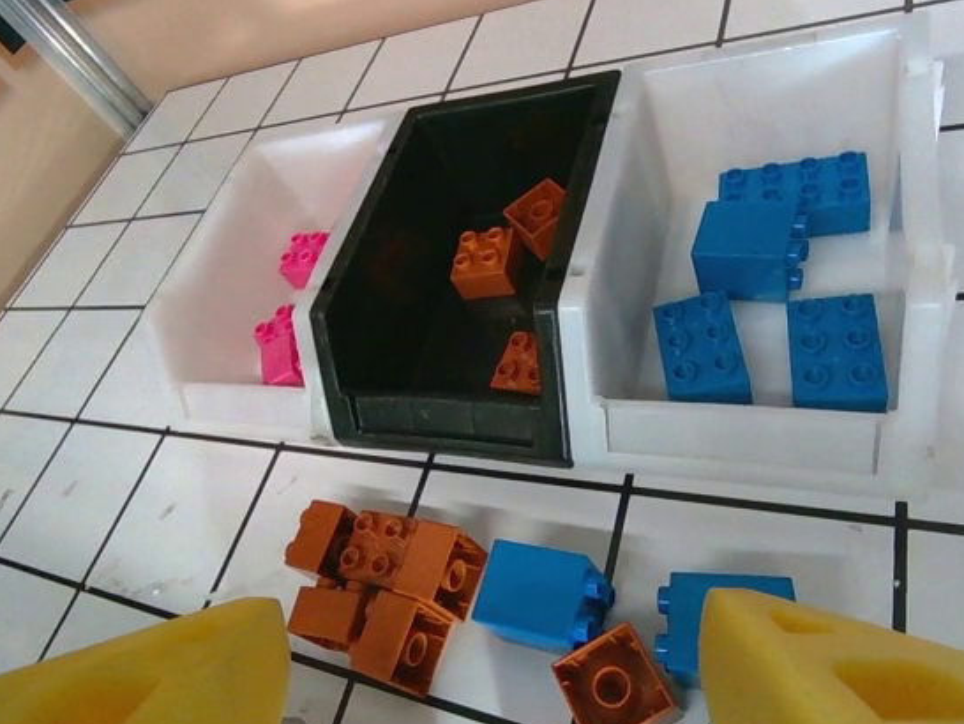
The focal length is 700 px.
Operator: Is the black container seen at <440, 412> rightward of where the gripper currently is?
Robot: no
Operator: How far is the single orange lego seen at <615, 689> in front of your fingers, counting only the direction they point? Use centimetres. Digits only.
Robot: 9.5
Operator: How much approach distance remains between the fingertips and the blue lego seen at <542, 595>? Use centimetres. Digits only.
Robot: 12.1
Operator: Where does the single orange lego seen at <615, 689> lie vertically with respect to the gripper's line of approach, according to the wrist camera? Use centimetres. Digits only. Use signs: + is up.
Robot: -12.8
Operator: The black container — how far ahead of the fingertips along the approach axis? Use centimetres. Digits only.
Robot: 19.7
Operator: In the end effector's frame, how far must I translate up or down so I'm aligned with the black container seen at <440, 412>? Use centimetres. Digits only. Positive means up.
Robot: -7.8
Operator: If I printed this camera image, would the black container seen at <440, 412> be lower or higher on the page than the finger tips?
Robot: higher
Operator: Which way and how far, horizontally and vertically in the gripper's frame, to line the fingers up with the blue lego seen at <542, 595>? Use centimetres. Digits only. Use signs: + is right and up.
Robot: 2.2, -11.0
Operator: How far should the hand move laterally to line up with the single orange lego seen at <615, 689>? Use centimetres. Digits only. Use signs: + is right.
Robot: 4.5
